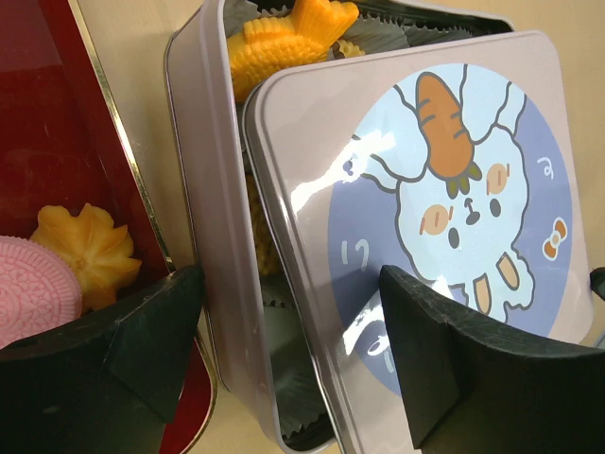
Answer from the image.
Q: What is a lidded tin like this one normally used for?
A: Storing cookies or other treats
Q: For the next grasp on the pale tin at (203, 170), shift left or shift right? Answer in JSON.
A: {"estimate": "left"}
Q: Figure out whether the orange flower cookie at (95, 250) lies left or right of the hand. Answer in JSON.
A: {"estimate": "left"}
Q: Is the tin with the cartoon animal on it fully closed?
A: No, it's partly open
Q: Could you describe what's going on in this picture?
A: Two dark gripper fingers reach in over a pale tin whose lid, decorated with a cartoon bunny, sits askew. A fish-shaped treat shows inside the tin. To the left is a red tray holding a yellow-orange flower-shaped piece and a round pink patterned one.
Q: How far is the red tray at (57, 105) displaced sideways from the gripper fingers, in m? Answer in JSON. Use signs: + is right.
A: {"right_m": -0.083}
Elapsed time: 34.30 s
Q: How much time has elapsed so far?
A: 34.30 seconds have elapsed.
